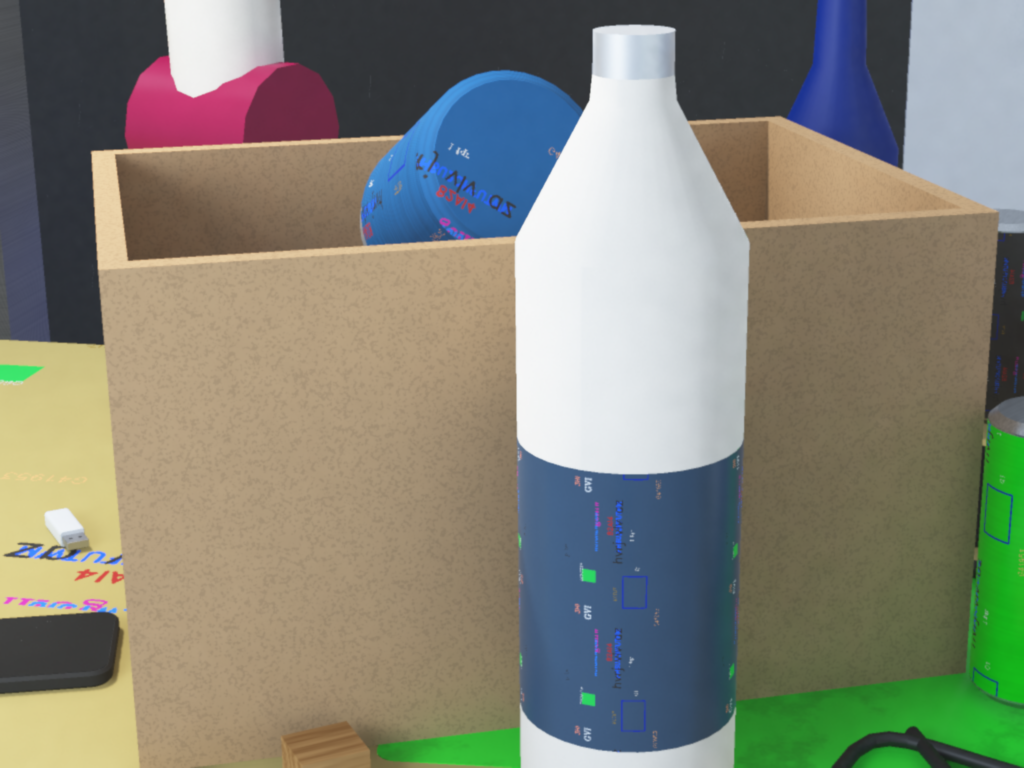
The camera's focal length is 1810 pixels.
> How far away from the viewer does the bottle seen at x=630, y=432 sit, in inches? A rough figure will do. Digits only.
26
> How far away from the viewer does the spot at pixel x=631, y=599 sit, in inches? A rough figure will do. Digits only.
27
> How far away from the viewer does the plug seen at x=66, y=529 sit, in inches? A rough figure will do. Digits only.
40
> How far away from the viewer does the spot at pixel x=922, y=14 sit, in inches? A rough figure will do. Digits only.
101
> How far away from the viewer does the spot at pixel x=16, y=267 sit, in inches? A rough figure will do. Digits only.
86
